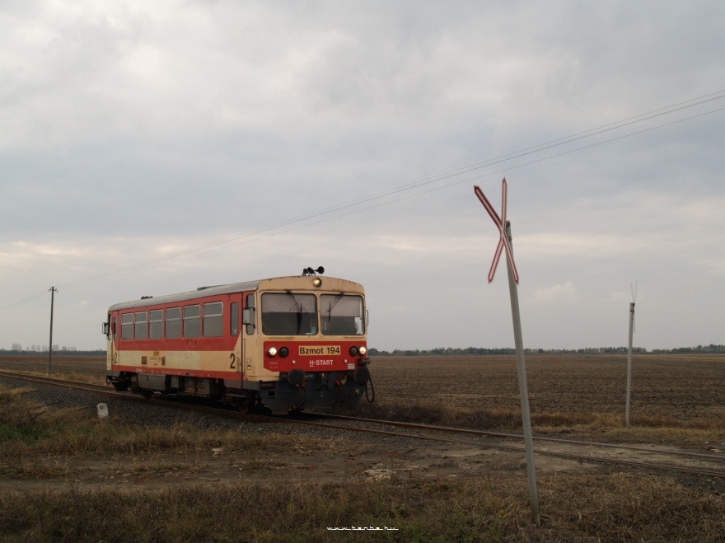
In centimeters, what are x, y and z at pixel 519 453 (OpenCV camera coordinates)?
(238, 276, 950)

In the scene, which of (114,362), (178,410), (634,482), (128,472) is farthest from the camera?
(114,362)

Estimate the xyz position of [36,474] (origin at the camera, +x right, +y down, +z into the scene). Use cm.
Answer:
(-427, 265, 822)

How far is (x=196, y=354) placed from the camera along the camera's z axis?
640 inches

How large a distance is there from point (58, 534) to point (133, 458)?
368cm

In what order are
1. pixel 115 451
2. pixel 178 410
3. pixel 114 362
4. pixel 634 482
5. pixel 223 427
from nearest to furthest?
pixel 634 482 < pixel 115 451 < pixel 223 427 < pixel 178 410 < pixel 114 362

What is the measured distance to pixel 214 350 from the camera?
1540 cm

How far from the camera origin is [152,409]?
17.7m

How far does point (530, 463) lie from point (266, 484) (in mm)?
3302

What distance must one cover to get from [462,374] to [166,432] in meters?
40.0

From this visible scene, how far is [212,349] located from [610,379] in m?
31.8

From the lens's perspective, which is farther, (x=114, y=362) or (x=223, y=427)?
(x=114, y=362)

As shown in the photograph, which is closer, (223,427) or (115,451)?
(115,451)

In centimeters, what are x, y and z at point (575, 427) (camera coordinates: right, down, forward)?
(446, 326, 1314)

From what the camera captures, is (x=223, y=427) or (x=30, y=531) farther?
(x=223, y=427)

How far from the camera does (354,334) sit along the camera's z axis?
15.3 m

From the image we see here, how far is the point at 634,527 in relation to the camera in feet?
18.6

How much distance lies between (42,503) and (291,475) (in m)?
2.96

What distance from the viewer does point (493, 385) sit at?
3431 cm

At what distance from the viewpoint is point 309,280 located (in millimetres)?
14750

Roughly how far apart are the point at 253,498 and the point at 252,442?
160 inches

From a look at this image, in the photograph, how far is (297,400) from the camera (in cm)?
1403

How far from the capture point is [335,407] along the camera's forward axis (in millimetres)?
16656
